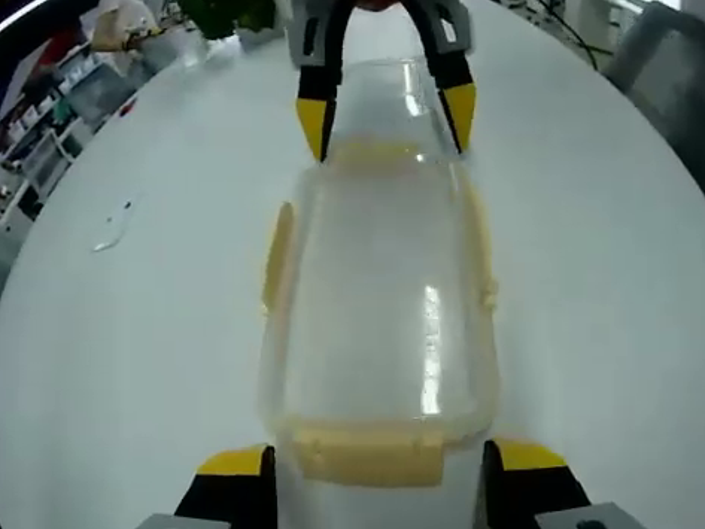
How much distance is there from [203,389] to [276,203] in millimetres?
131

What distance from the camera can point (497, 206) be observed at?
177 mm

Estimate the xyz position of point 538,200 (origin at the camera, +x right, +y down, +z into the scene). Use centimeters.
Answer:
(11.6, -4.4, 17.3)

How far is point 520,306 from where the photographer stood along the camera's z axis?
0.140 m

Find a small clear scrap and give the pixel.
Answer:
(114, 225)

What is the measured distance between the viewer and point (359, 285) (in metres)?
0.165

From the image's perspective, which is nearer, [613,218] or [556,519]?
[556,519]

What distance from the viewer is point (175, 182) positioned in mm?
281

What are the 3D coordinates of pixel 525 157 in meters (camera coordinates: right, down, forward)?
(0.123, -0.082, 0.197)

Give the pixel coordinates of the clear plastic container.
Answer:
(380, 298)

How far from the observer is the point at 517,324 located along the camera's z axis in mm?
135

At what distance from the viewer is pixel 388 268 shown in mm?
167

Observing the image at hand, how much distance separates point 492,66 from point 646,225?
0.855 ft

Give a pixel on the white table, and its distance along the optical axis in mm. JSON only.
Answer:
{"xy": [134, 358], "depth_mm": 173}

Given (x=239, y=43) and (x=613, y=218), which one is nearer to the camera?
(x=613, y=218)

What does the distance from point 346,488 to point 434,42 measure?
0.240 m

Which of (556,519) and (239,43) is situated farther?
(239,43)

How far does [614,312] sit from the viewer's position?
0.124 meters

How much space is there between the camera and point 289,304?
6.61 inches

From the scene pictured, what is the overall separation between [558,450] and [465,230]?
126 mm
